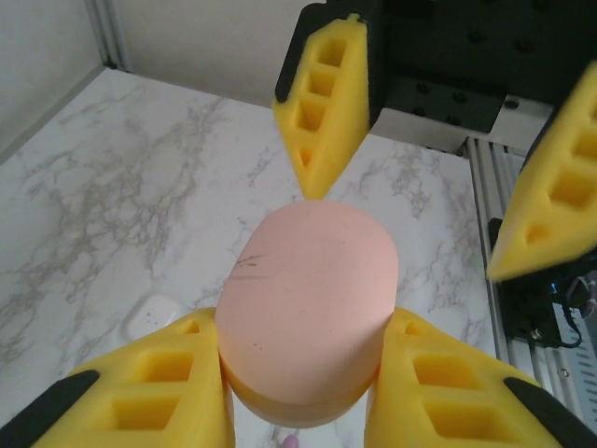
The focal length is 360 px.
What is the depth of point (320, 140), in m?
0.12
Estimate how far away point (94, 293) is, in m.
0.41
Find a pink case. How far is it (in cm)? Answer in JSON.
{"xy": [308, 299], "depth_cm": 7.5}
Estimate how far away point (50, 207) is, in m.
0.48
